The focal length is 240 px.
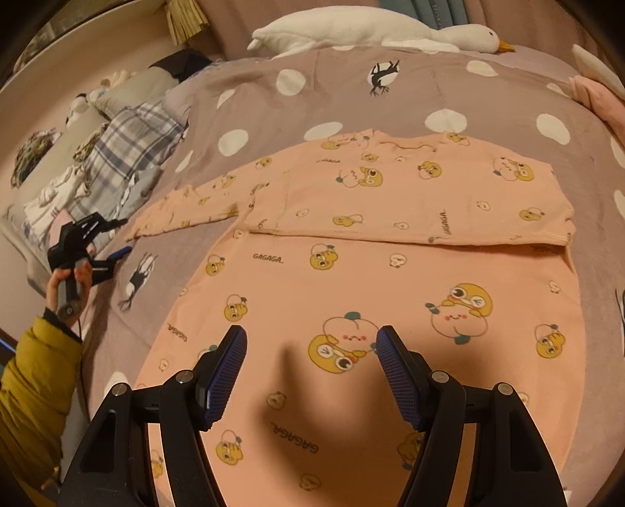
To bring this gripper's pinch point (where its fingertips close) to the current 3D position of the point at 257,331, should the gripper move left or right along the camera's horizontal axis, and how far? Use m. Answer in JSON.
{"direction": "left", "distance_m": 0.042}

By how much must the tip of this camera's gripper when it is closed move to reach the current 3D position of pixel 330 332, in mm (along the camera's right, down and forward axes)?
(11, 6, 27)

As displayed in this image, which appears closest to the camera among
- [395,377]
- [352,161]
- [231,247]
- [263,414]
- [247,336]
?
[395,377]

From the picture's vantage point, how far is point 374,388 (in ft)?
0.409

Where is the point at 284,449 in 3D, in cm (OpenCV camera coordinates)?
(-1.7, 10.9, 11.5)

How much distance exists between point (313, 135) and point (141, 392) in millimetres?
402

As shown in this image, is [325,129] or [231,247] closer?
[231,247]

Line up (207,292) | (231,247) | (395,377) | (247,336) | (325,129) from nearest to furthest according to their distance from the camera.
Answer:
(395,377) < (247,336) < (207,292) < (231,247) < (325,129)

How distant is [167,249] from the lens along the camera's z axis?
0.305 meters

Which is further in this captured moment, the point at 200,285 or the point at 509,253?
the point at 200,285

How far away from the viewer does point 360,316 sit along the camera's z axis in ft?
0.511

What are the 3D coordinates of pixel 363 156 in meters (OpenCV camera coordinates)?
(0.062, -0.136, 0.268)

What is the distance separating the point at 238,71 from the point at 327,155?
399 mm

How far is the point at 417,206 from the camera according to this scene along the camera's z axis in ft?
0.641

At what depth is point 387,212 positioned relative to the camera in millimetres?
201

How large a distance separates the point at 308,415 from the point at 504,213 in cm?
22.4

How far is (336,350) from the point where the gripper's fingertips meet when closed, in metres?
0.028

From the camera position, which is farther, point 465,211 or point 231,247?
point 231,247

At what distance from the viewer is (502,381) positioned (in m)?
0.096

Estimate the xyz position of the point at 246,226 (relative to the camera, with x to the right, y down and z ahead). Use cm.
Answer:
(-6.9, -4.4, 24.7)

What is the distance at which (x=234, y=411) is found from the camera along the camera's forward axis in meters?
0.139

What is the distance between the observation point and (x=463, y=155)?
0.211m

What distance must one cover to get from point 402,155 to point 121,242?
21.65 inches

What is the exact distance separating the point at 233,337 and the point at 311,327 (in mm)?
72

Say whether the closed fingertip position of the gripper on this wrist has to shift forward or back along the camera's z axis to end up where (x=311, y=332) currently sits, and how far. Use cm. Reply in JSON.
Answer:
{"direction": "forward", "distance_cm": 3.1}

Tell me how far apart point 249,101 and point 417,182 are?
429 mm

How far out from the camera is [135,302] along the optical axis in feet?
0.855
